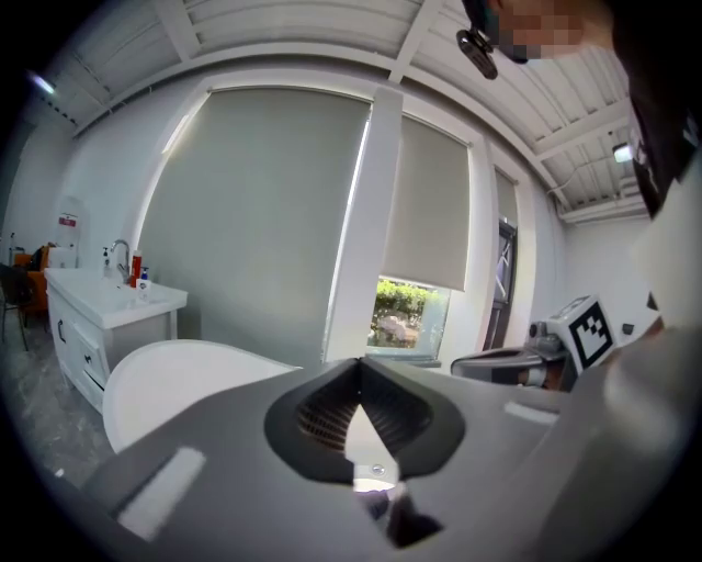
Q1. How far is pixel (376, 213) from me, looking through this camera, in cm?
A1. about 85.6 cm

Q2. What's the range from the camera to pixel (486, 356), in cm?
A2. about 16.8 cm

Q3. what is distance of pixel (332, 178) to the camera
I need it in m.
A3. about 0.945 m

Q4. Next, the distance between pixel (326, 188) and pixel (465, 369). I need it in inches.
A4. about 42.4 in

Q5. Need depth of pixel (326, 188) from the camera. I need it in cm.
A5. about 93.9 cm

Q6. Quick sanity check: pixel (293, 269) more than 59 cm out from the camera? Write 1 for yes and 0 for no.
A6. 1

